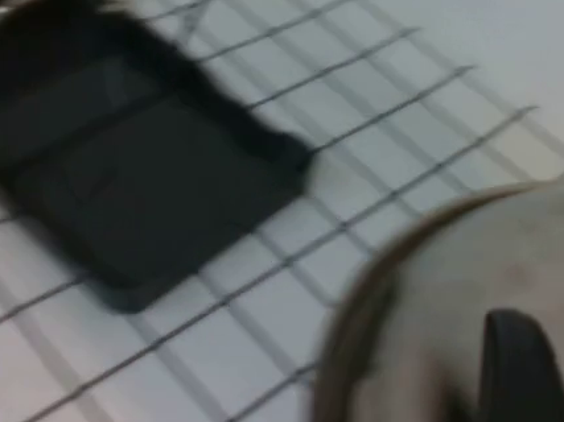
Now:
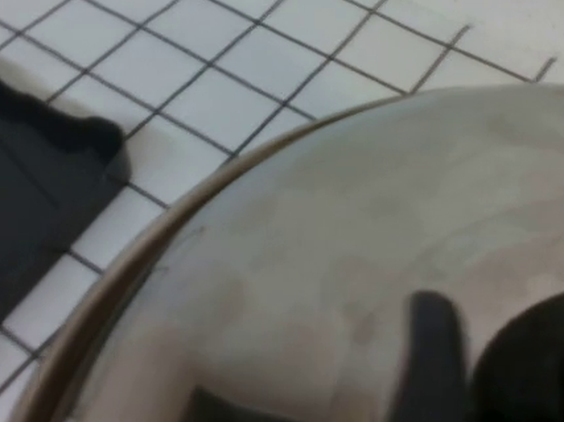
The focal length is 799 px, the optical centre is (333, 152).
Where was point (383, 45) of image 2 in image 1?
[518, 142]
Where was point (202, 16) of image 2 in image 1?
[371, 79]
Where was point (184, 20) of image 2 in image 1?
[355, 78]
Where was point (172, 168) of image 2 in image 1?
[336, 192]
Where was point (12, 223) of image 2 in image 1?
[206, 200]
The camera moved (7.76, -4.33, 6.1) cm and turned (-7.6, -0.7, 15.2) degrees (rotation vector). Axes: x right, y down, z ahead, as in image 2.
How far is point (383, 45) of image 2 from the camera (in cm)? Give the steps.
Match in image 1: (518, 142)
Lens distortion: small
Corrected for the turn = (518, 142) rotated by (7.6, 0.7, -15.2) degrees = (508, -14)
Disparity in x = 508 − 383 = 125 px
Pixels from centre = 508 − 333 = 175 px
Depth = (focal length × move right − pixels from centre × move ahead) ÷ disparity = (799 × 7.76 − 175 × 6.1) ÷ 125 = (6200.24 − 1067.5) ÷ 125 = 5132.74 ÷ 125 = 41.1 cm
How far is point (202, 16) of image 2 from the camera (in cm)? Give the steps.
Match in image 1: (371, 79)
Lens distortion: small
Corrected for the turn = (371, 79) rotated by (7.6, 0.7, -15.2) degrees = (346, -38)
Disparity in x = 346 − 202 = 144 px
Pixels from centre = 346 − 333 = 13 px
Depth = (focal length × move right − pixels from centre × move ahead) ÷ disparity = (799 × 7.76 − 13 × 6.1) ÷ 144 = (6200.24 − 79.3) ÷ 144 = 6120.94 ÷ 144 = 42.5 cm
